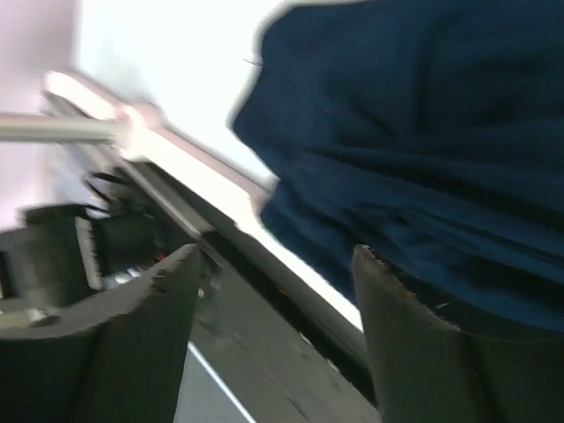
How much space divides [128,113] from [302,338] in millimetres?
267

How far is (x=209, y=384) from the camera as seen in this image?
391 millimetres

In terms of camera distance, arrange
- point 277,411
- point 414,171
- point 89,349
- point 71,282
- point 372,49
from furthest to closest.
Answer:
point 277,411 > point 71,282 > point 372,49 > point 414,171 > point 89,349

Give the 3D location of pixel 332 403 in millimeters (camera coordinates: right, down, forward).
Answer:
(39, 150, 291)

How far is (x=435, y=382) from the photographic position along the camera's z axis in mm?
72

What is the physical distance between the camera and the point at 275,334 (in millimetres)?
317

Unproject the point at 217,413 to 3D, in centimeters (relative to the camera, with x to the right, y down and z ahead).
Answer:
(-6.8, 21.4, 39.1)

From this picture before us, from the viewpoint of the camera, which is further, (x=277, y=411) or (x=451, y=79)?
(x=277, y=411)

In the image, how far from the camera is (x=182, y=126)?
1.169 ft

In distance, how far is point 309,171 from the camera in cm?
22.0

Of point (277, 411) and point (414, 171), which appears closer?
point (414, 171)

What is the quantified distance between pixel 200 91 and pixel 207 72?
18mm

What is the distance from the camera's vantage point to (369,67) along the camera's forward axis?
0.706 feet

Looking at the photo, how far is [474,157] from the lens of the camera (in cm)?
17.7

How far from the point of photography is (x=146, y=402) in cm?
9.0

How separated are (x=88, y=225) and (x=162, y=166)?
85mm

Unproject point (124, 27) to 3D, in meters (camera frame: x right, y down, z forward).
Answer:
(-0.169, -0.198, 0.394)

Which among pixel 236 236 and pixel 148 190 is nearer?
pixel 236 236

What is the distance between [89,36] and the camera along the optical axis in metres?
0.444

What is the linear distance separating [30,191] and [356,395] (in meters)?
0.594

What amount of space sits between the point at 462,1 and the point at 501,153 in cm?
8.0

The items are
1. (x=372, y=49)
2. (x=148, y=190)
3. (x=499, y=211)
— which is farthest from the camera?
(x=148, y=190)

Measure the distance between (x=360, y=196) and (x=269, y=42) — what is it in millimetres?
138
